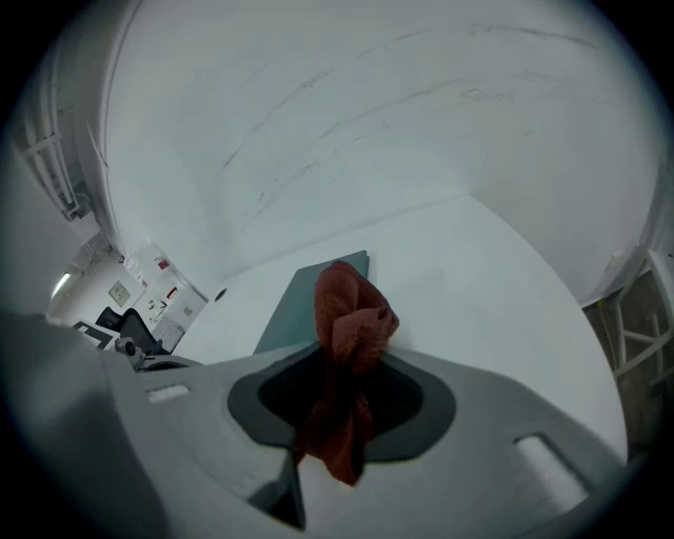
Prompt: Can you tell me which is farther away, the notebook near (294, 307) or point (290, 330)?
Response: The notebook near (294, 307) is deeper.

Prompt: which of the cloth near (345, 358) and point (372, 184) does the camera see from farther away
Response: Point (372, 184) sits farther back.

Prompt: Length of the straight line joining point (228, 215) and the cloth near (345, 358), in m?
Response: It comes to 0.562 m.

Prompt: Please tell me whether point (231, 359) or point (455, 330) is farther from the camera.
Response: Point (231, 359), it's more distant.

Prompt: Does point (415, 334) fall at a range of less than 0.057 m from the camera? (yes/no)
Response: no

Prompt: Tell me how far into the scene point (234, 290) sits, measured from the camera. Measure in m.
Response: That's 0.493 m.

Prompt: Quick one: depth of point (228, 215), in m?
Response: Somewhere near 0.452 m.

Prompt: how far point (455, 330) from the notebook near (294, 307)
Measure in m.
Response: About 0.202 m apart.

